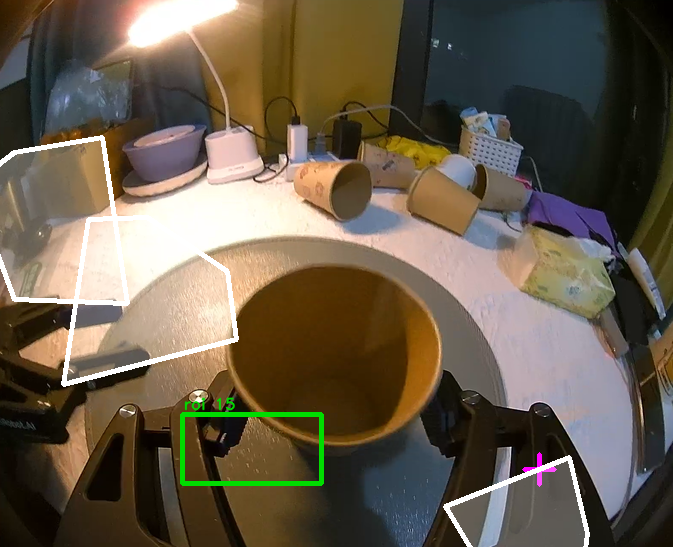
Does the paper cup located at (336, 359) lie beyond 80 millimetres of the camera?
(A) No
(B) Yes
B
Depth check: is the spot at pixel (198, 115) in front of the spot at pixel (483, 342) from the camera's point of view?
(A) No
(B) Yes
A
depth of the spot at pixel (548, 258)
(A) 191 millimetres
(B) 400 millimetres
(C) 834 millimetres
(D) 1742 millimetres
A
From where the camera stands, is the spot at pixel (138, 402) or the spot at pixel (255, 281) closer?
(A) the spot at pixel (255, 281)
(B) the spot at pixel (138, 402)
B
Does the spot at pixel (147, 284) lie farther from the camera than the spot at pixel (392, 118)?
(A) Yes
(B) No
B
